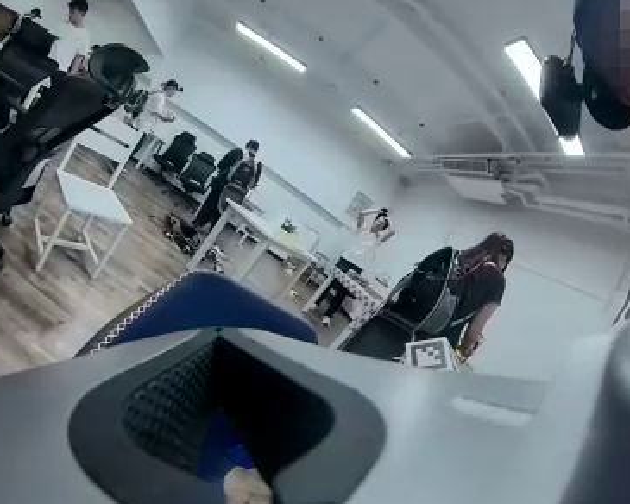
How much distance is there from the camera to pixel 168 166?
4.066 m

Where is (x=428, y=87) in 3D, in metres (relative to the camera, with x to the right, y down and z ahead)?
(1.747, -2.164, 3.319)

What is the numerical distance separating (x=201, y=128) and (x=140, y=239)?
323.7 cm

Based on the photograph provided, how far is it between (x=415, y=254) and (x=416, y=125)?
223.1cm

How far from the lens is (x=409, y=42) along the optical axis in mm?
2695

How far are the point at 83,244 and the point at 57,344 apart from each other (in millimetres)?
801

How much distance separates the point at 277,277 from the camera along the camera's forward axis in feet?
14.108

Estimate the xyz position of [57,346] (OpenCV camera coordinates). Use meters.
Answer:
(-0.950, 0.442, 0.688)

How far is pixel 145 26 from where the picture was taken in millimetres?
2368

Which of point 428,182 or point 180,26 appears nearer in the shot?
point 180,26

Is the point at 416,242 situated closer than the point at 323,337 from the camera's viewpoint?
No

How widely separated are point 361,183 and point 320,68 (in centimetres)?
248.2

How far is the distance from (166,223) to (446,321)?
284.6 cm

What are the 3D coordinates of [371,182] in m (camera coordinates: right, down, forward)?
(1.253, -1.442, 5.647)

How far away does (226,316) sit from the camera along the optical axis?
1.225 feet

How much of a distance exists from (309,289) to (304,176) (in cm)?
218.4

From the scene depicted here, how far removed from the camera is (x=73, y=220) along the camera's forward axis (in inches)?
52.11

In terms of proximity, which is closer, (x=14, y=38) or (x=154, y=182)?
(x=14, y=38)

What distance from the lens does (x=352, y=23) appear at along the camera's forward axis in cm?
274.3

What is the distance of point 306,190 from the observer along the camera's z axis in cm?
524.0

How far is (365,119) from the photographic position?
3928 millimetres
